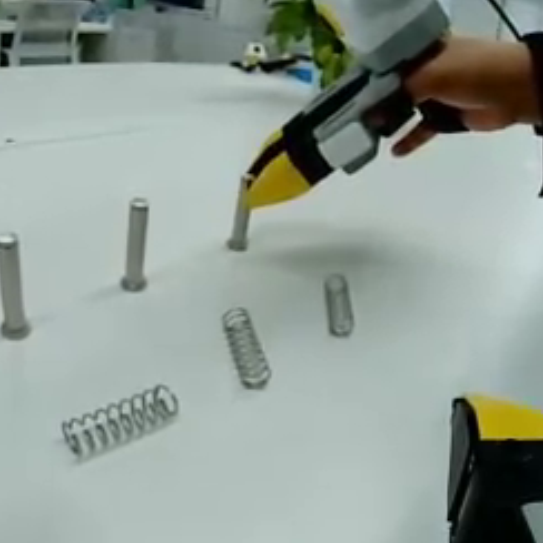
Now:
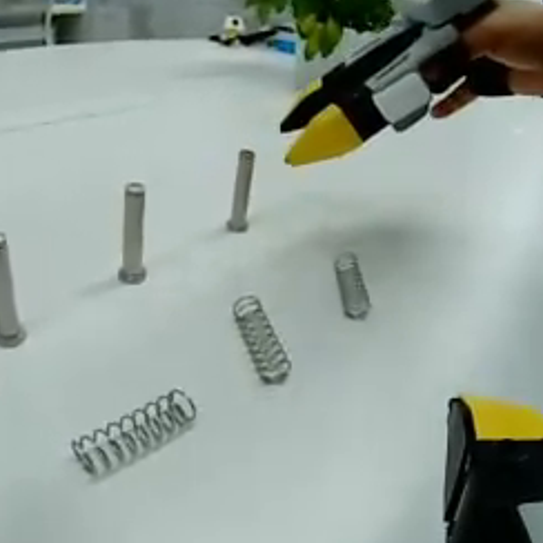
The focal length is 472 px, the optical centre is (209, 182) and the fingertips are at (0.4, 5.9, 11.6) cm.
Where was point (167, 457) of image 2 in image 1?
[151, 447]
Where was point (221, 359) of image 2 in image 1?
[207, 363]
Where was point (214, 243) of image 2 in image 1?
[213, 259]
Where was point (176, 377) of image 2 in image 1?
[163, 374]
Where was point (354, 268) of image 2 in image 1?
[344, 289]
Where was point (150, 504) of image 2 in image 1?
[129, 485]
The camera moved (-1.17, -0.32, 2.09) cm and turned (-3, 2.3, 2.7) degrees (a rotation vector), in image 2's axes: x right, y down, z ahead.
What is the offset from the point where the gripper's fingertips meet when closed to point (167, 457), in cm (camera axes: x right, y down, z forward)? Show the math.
In image 1: (151, 447)
Lens distortion: noticeable, but triangulation still works here
With the camera's turn undone = (151, 447) rotated by (3, -2.3, -2.7) degrees = (145, 419)
Shift in y = 419 − 457 = -38 px
Pixels from centre = 419 − 182 = 237 px
Depth = (focal length × move down − pixels from centre × move ahead) / shift = (472 × (-0.32) − 237 × 2.09) / (-38) = (-151.04 − 495.33) / (-38) = -646.37 / (-38) = 17.0 cm
Right of the camera ≈ -1.8 cm
Down from the camera ≈ 11.4 cm
From the fingertips = (right, down, depth) − fingertips = (-1.8, 11.4, 17.0) − (0.4, 5.9, 11.6) = (-2.2, 5.5, 5.4) cm
Between the fingers? no
